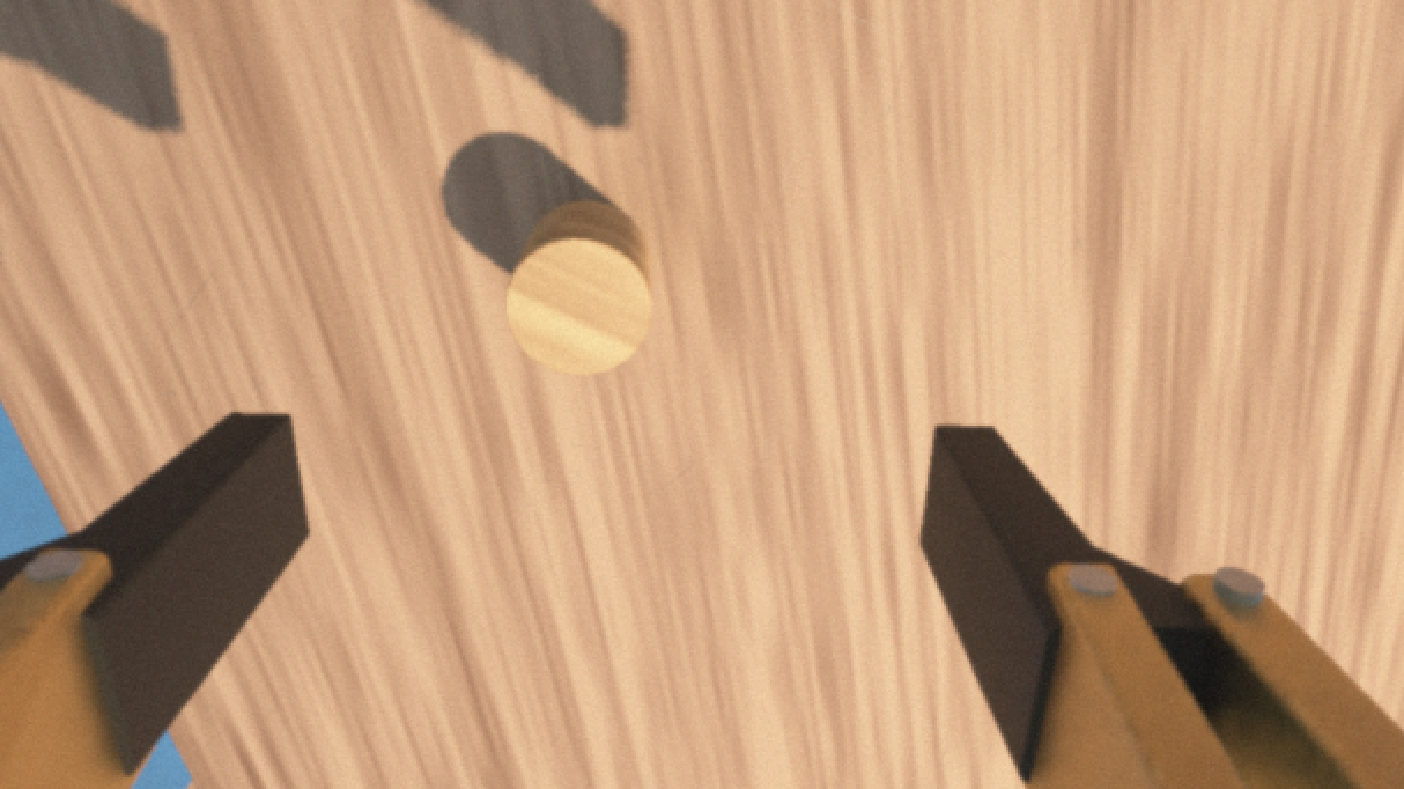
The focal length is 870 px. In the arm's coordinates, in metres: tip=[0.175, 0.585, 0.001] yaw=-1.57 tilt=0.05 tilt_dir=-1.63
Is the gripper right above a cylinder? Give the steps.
Cylinder: at (581, 290)
Where the gripper would land: (625, 325)
Gap right in the picture ≈ -0.009 m
Gap up in the picture ≈ 0.008 m
Picture right, in the arm's axes = (cos(yaw), sin(yaw)) = (cos(-1.57), sin(-1.57)) = (0.001, -1.000)
Picture up, in the arm's axes = (-sin(yaw), cos(yaw)) = (1.000, 0.001)
Move = gap right × picture right + gap up × picture up = -0.009 × (0.001, -1.000) + 0.008 × (1.000, 0.001) = (0.008, 0.009) m
Target = tip + move = (0.175, 0.585) + (0.008, 0.009) = (0.183, 0.594) m
Distance to move = √(0.008² + 0.009²) = 0.012 m
Lined up (within 0.02 m)? 0.012 < 0.02, so yes
